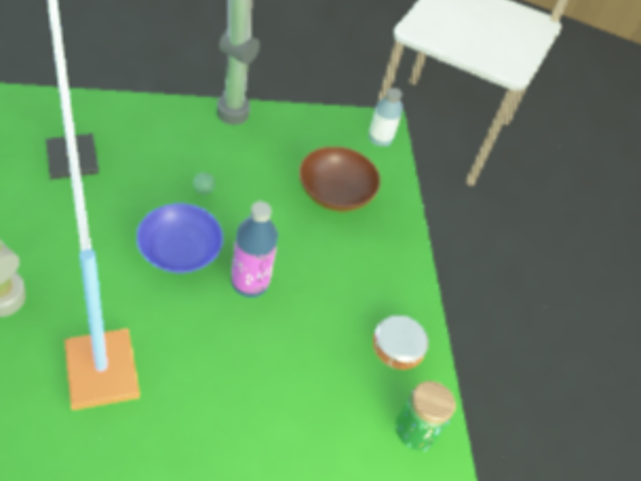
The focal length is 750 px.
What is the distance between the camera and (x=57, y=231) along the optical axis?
1.300 meters

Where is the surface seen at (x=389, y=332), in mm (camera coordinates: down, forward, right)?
(148, 1248, 108)

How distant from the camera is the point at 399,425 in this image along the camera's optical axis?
1.157 m

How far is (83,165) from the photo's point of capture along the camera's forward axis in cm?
138.4

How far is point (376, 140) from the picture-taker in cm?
155.8

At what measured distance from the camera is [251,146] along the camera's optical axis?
1.507 m

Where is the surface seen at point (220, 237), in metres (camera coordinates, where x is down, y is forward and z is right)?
(-0.006, 1.305, -0.177)

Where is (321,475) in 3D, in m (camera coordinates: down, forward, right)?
(0.341, 1.119, -0.001)

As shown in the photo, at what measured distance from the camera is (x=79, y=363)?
3.731ft

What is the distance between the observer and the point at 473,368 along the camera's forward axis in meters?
2.211

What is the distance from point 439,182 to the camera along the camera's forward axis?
264.7cm

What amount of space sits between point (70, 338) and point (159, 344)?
5.58 inches

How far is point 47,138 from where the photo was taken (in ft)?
4.631
